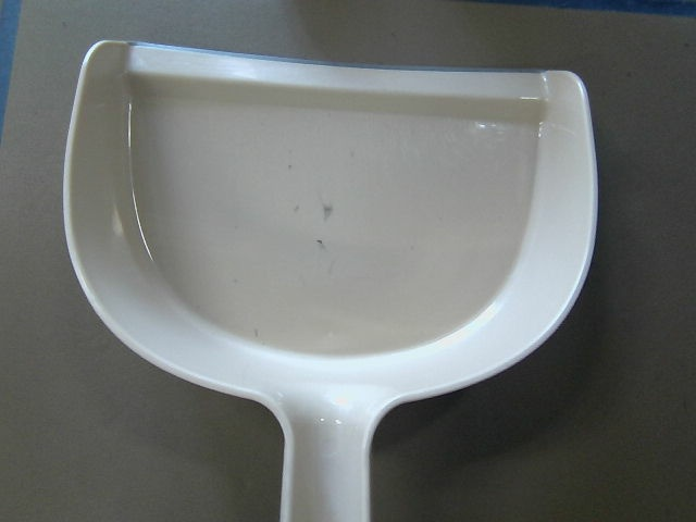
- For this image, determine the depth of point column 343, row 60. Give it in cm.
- Approximately 26.2 cm.
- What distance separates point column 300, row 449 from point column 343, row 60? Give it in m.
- 0.190 m or so.
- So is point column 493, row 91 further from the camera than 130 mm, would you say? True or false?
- True.
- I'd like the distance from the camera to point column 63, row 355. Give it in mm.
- Roughly 229 mm from the viewpoint.
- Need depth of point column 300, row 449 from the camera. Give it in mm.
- 186 mm.
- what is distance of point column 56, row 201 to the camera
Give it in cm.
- About 24.0 cm from the camera.
